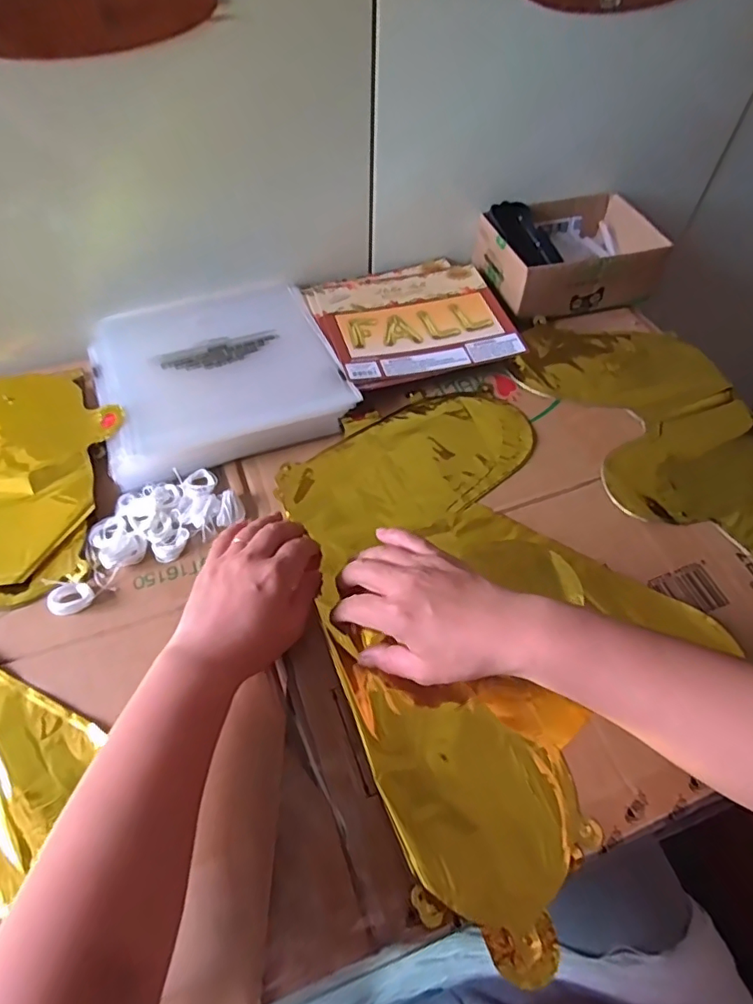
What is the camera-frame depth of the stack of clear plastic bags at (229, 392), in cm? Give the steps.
Opposite edges: (109, 469), (362, 397)
Actual size parallel to the image plane ≈ 25.9 cm
Size in the image = √((362 - 109)² + (469 - 397)²) = 263 px
Focal length ≈ 550 px
Depth = focal length · actual size / size in the image = 550 · 25.9 / 263 = 54.2 cm
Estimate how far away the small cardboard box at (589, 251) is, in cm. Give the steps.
Opposite edges: (475, 267), (672, 245)
Actual size parallel to the image plane ≈ 23.6 cm
Size in the image = √((672 - 475)² + (267 - 245)²) = 198 px
Depth = focal length · actual size / size in the image = 550 · 23.6 / 198 = 65.6 cm
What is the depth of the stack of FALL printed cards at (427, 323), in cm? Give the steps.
Opposite edges: (302, 291), (524, 350)
Actual size parallel to the image plane ≈ 24.8 cm
Size in the image = √((524 - 302)² + (350 - 291)²) = 230 px
Depth = focal length · actual size / size in the image = 550 · 24.8 / 230 = 59.3 cm
